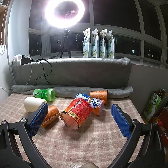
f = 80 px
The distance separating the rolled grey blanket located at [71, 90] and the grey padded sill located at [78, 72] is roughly 102 millimeters.
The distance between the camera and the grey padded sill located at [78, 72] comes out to 421 millimeters.
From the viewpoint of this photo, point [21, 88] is 422 millimeters away.
